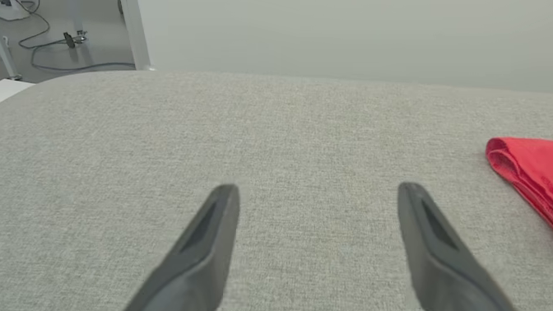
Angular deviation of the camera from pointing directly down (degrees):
53°
